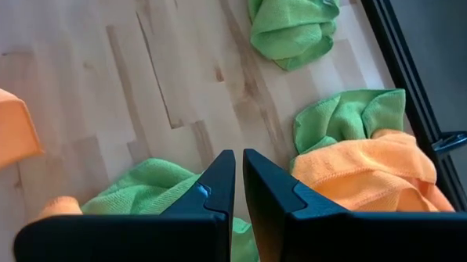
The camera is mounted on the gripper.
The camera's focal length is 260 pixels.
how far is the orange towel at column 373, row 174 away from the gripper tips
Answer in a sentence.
Measured at the fingertips, my distance to the orange towel at column 373, row 174 is 0.243 metres.

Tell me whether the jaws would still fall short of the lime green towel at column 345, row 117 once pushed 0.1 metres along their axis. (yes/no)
Yes

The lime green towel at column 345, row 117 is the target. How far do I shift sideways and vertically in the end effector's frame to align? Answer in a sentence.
The in-plane displacement from the gripper axis to the lime green towel at column 345, row 117 amounts to 0.165 metres to the right and 0.066 metres down.

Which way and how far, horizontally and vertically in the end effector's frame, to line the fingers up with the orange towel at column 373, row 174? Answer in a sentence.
The alignment correction needed for the orange towel at column 373, row 174 in the gripper's frame is 0.162 metres to the right and 0.102 metres down.

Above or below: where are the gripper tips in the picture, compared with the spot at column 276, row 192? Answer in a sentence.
The gripper tips appear above the spot at column 276, row 192 in the picture.

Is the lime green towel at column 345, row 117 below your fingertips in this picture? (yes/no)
No.

